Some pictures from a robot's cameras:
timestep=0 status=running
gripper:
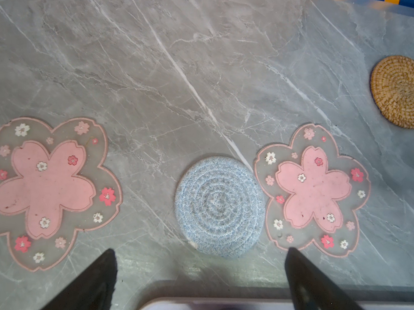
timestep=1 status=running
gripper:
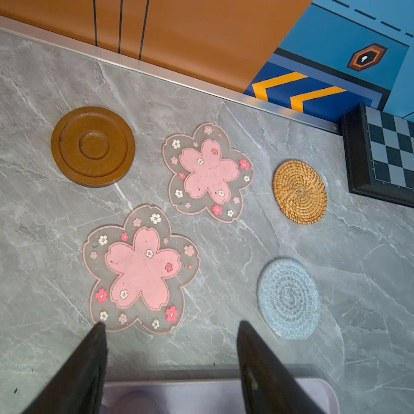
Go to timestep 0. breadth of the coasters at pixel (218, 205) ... 4 inches
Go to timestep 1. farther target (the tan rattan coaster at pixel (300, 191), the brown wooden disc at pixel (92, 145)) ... the tan rattan coaster
